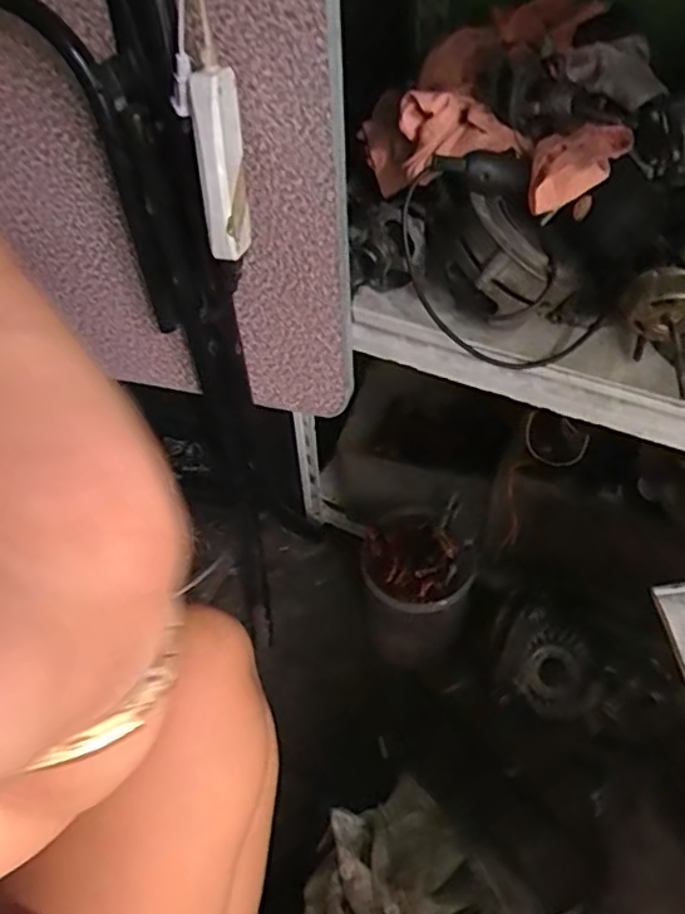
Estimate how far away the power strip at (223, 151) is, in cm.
54.6
